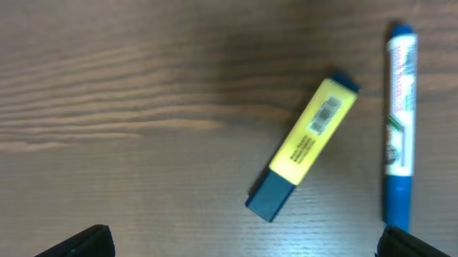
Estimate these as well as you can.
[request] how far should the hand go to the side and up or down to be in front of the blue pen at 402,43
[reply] right: 107 mm, then up: 46 mm
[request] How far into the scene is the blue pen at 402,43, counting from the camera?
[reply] around 189 mm
